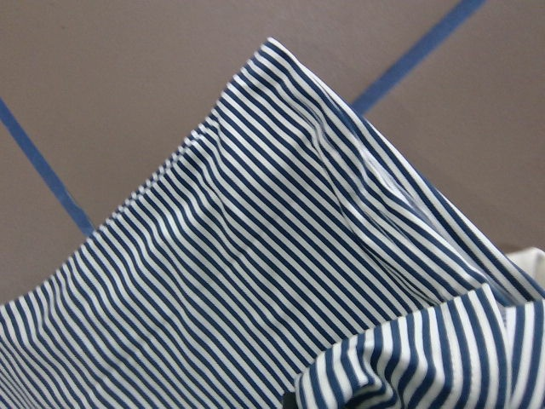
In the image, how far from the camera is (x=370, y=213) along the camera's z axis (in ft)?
0.696

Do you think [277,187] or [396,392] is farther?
[277,187]

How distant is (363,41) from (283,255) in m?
0.133

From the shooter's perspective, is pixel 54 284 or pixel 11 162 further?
pixel 11 162

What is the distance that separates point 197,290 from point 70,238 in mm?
98

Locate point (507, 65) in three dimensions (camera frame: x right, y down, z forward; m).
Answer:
(0.126, -0.074, 0.212)

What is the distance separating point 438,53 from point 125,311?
0.241 meters

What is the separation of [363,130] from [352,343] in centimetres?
11.2

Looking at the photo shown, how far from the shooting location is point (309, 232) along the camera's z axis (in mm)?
225

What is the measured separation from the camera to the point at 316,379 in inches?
6.46

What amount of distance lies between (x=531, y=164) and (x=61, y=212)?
0.287 m

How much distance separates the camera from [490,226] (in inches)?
8.17

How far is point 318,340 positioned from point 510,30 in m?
0.199

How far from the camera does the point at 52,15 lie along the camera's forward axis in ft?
0.930

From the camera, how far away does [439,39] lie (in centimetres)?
22.0

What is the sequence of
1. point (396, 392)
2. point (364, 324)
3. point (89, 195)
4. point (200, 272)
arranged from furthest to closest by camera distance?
point (89, 195) → point (200, 272) → point (364, 324) → point (396, 392)

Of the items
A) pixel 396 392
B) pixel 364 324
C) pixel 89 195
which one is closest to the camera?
pixel 396 392

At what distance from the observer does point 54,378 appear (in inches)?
10.30

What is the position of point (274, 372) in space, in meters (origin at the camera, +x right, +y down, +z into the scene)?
(0.001, 0.097, 0.226)

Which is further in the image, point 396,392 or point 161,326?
point 161,326

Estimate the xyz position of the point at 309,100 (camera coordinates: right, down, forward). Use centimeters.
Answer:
(2.1, -5.8, 22.5)

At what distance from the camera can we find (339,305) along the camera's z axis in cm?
21.8

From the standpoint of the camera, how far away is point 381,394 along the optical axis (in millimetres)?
162
